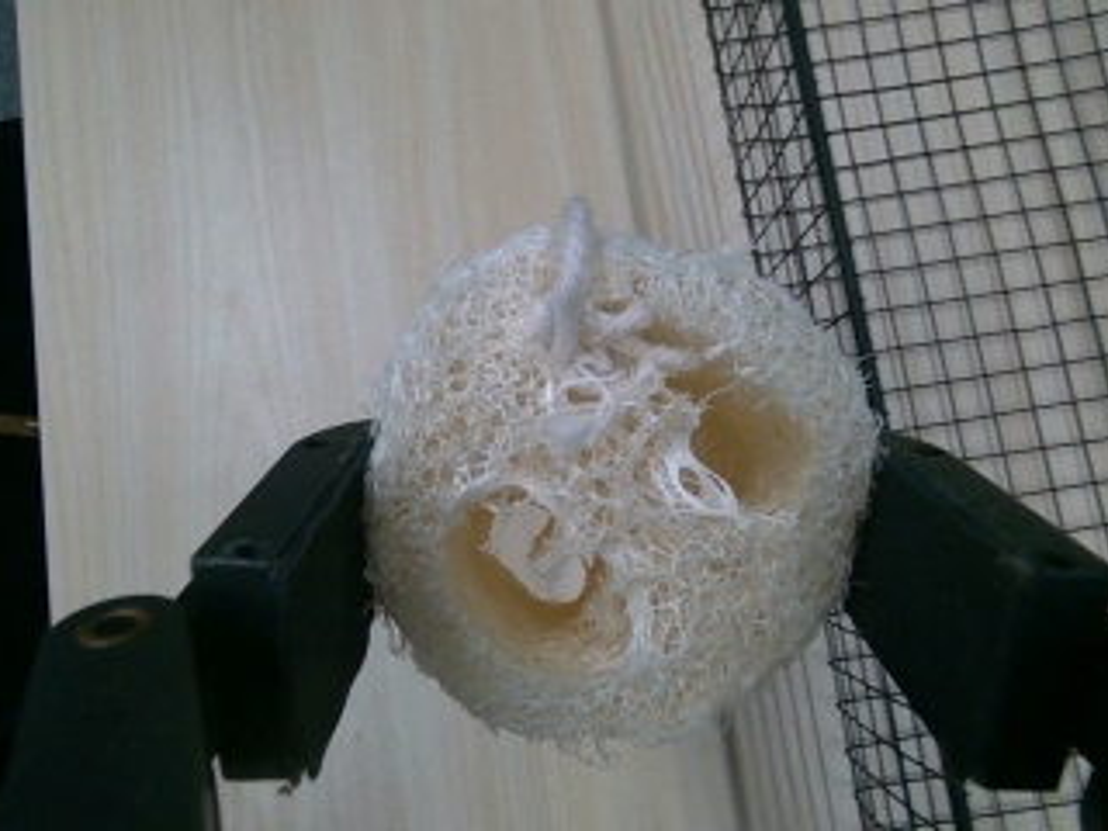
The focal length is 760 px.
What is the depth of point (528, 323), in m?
0.069
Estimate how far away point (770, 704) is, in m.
0.231
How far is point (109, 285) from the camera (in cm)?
25.7
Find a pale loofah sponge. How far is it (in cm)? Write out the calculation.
Location: (621, 469)
Endpoints: (547, 736), (673, 254)
Apparent size = √((673 − 547)² + (736 − 254)²) = 498 px
Physical size ≈ 4.9 cm
Distance from the camera = focal length × physical size ÷ apparent size = 760 × 4.9 ÷ 498 = 7.5 cm
